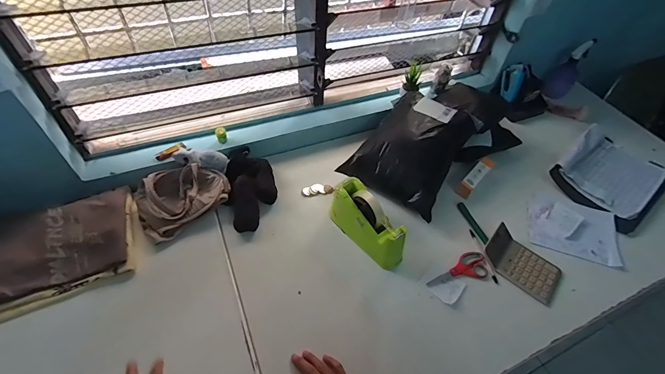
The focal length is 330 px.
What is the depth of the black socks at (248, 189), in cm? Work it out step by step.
Endpoints: (247, 146), (249, 231)
True span ≈ 21.0 cm
Span in the image = √((249 − 247)² + (231 − 146)²) = 85 px
Depth = focal length × true span ÷ span in the image = 330 × 21.0 ÷ 85 = 81.5 cm
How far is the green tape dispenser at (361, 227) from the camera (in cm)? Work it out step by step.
Endpoints: (333, 188), (402, 259)
True span ≈ 22.1 cm
Span in the image = √((402 − 333)² + (259 − 188)²) = 99 px
Depth = focal length × true span ÷ span in the image = 330 × 22.1 ÷ 99 = 73.7 cm
